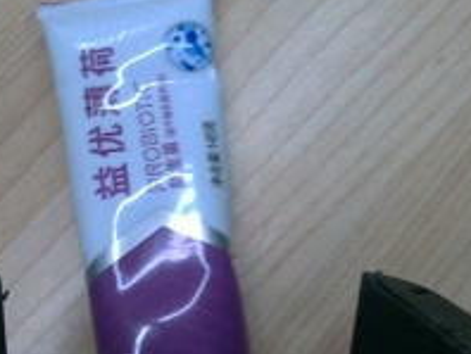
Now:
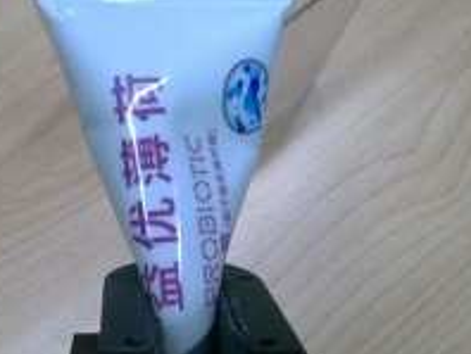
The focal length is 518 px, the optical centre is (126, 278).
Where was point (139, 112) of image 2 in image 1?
moved
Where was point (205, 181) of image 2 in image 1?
moved
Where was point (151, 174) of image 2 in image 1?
moved
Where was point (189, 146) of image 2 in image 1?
moved
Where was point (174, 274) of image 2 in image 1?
moved
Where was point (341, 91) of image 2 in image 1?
out of view
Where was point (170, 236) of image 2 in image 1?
moved
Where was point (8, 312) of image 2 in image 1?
out of view
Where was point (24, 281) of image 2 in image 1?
out of view
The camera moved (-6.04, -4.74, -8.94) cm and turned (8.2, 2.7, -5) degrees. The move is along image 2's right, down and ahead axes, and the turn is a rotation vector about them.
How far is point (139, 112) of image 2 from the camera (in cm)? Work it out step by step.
In image 1: it moved, so can't triangulate
Depth by eye ≈ 8.0 cm
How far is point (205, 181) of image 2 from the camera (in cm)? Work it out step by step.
In image 1: it moved, so can't triangulate
Depth by eye ≈ 8.2 cm
